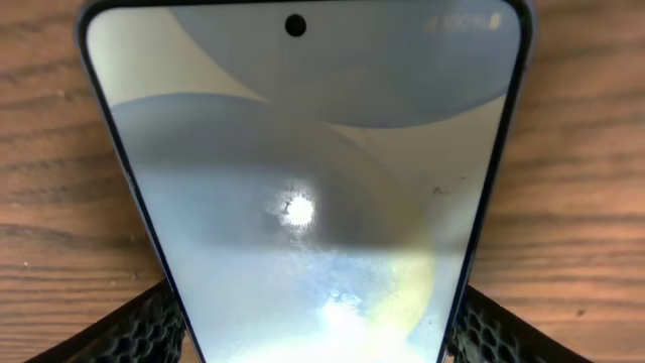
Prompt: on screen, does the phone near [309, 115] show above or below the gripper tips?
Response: above

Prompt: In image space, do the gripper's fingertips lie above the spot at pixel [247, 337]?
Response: yes

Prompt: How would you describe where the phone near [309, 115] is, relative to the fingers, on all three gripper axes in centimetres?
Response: left by 0.2 / up by 5.7 / back by 1.1

